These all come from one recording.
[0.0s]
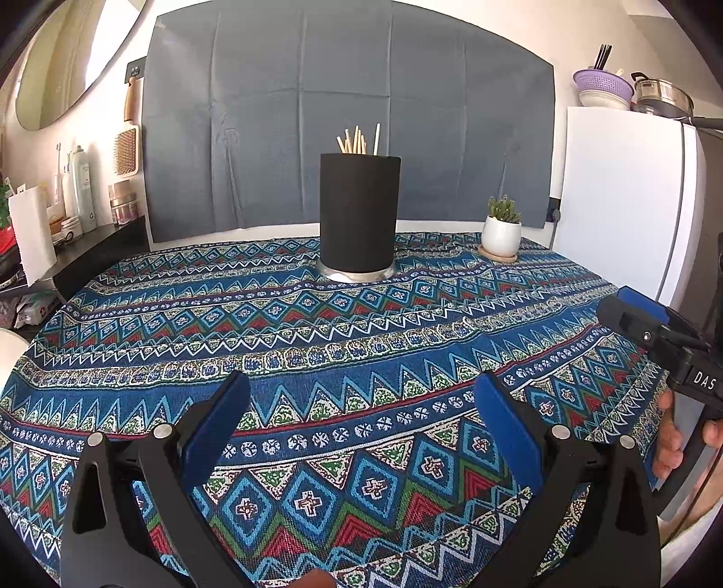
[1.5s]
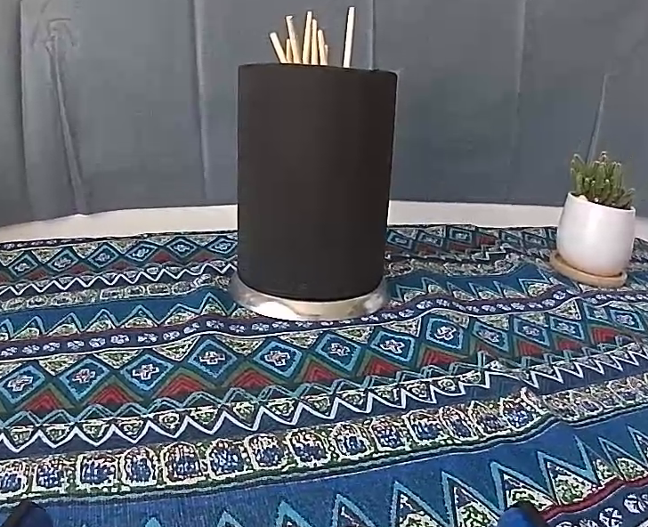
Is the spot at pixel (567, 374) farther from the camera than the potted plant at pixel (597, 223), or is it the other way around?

Seen from the camera, of the spot at pixel (567, 374) and the potted plant at pixel (597, 223) the further one is the potted plant at pixel (597, 223).

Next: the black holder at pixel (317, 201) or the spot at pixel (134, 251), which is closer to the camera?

Between the black holder at pixel (317, 201) and the spot at pixel (134, 251), the lens is nearest to the black holder at pixel (317, 201).

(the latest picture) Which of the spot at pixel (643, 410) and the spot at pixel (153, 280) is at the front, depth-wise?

In the depth comparison of the spot at pixel (643, 410) and the spot at pixel (153, 280), the closer one is the spot at pixel (643, 410).

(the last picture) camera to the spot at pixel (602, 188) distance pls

Along the camera's viewing axis, the spot at pixel (602, 188) is 47.7 centimetres out.

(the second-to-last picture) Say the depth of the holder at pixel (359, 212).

Relative to the camera, the holder at pixel (359, 212) sits at a depth of 33.1 centimetres.

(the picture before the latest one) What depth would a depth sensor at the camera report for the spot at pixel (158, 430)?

The image puts the spot at pixel (158, 430) at a depth of 6.2 centimetres.

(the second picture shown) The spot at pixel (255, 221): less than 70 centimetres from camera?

yes

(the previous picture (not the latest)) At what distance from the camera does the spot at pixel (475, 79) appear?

Relative to the camera, the spot at pixel (475, 79) sits at a depth of 52.9 centimetres.

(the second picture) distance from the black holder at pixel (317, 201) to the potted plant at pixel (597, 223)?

The 3D distance between the black holder at pixel (317, 201) and the potted plant at pixel (597, 223) comes to 28.5 centimetres.

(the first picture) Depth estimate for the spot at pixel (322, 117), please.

The spot at pixel (322, 117) sits 51.2 centimetres from the camera.

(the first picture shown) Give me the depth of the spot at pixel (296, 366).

Measured from the camera, the spot at pixel (296, 366) is 21.7 centimetres away.

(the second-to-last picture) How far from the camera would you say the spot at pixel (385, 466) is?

The range from the camera to the spot at pixel (385, 466) is 14.2 centimetres.

